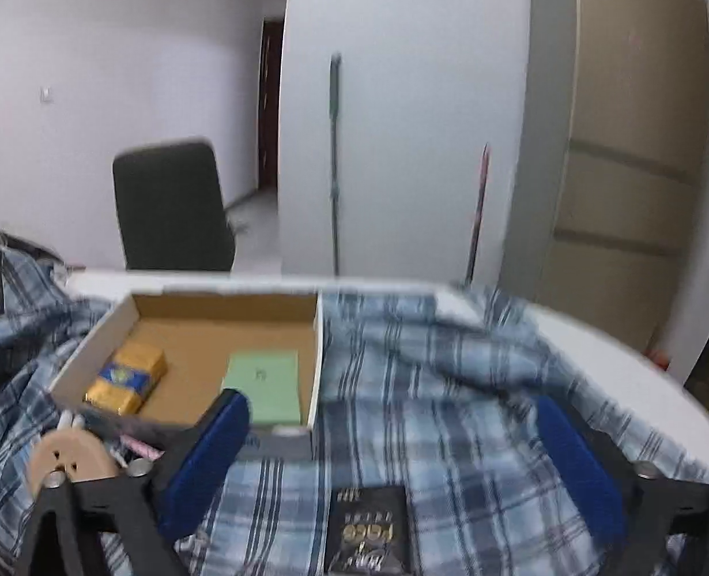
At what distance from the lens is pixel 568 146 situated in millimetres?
738

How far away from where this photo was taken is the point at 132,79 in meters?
1.690

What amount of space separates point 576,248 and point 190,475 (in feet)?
3.399

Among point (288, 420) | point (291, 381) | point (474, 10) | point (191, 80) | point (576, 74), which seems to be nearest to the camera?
point (288, 420)

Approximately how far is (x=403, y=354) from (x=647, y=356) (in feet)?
4.263

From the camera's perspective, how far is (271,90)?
357.3 centimetres

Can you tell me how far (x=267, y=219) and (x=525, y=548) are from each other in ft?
11.284

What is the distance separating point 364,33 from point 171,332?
1265 millimetres

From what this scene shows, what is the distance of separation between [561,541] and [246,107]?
4171mm

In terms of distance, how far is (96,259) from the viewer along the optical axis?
1763mm

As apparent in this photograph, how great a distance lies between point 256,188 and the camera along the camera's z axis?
4.123 metres

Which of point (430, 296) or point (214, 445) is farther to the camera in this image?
point (430, 296)

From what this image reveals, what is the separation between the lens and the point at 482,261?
56.45 inches

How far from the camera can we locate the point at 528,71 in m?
1.028

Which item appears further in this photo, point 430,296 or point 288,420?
point 430,296

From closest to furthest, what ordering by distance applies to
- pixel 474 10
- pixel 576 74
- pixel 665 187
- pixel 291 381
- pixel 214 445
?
pixel 214 445, pixel 291 381, pixel 576 74, pixel 665 187, pixel 474 10

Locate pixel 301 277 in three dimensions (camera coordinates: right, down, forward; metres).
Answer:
(-0.240, -0.047, 1.582)

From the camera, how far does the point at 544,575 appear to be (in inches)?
5.60

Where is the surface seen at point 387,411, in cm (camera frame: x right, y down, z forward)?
(2.7, 10.6, 28.9)

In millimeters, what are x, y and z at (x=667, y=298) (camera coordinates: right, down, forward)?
(1051, 35, 852)

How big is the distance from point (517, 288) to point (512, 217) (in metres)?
0.308

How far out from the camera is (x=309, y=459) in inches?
9.34

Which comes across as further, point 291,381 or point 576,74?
point 576,74
